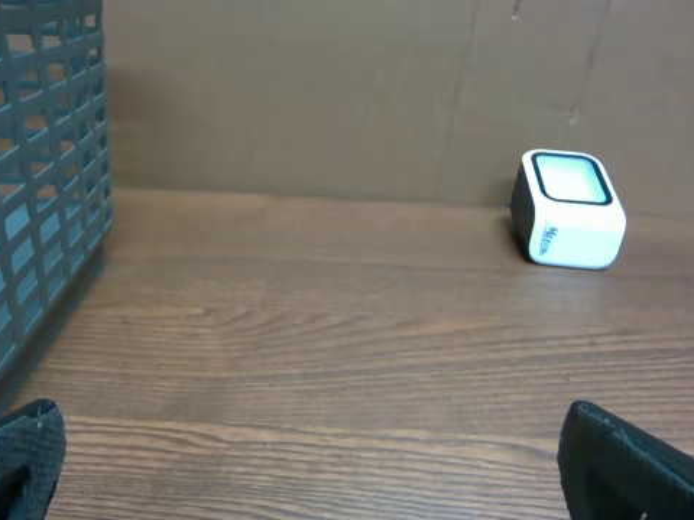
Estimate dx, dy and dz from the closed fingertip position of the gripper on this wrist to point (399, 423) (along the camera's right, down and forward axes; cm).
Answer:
(4.3, 7.3, 21.6)

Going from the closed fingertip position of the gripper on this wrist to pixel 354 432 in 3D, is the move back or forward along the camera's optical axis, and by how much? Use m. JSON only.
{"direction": "forward", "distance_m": 0.206}

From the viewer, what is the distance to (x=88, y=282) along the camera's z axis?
1.342 ft

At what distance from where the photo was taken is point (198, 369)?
0.333m

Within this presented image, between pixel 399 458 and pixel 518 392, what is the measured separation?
0.367 ft

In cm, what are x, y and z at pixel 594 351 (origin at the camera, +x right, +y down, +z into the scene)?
(19.9, 7.4, 39.7)

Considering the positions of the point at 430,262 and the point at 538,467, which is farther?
the point at 430,262

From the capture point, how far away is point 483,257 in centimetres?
51.7

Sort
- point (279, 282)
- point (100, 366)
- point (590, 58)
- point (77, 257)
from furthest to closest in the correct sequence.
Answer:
point (590, 58) > point (279, 282) > point (77, 257) > point (100, 366)

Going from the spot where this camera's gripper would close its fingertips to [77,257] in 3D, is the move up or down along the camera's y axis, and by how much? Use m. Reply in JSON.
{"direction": "up", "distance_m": 0.035}

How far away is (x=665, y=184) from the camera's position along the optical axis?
0.647 m

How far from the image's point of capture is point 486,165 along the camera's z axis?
2.050 feet

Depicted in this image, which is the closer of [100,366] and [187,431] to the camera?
[187,431]

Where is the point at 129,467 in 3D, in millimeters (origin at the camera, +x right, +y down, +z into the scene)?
(-125, 120, 259)

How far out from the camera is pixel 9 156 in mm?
234

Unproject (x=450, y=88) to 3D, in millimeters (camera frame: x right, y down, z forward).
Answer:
(123, -206, 578)

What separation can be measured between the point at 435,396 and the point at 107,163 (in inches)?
13.08

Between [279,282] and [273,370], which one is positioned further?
[279,282]

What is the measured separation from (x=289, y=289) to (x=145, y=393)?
0.162m

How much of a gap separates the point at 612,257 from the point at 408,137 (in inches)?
10.47

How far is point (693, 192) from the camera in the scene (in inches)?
25.79

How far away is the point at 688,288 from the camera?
1.642 feet

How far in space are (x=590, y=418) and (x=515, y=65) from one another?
56.7cm

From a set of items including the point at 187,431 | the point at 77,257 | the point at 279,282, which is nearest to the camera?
the point at 187,431

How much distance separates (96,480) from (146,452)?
0.030 m

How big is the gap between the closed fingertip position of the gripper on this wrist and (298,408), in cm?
22.7

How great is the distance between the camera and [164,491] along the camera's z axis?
0.250 m
